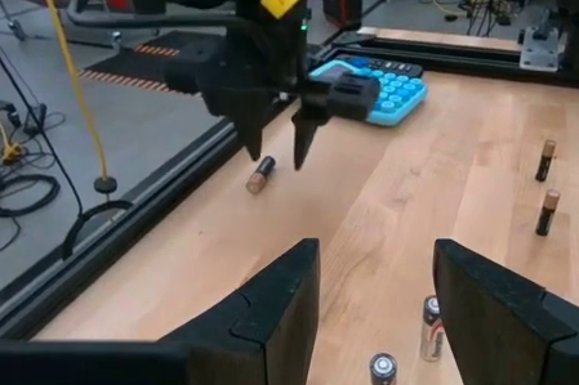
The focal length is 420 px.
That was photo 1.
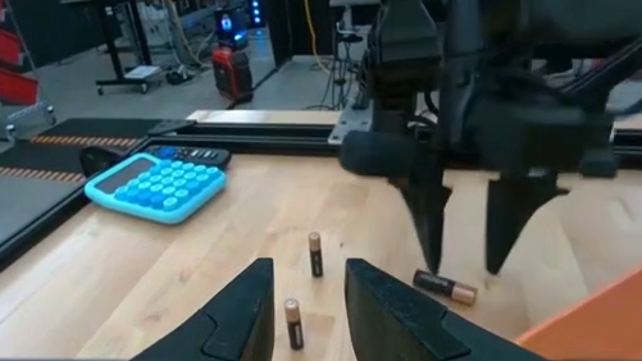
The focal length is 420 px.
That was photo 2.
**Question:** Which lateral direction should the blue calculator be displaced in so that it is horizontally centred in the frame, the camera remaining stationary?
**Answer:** Right.

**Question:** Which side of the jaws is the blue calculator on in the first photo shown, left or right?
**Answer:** Right.

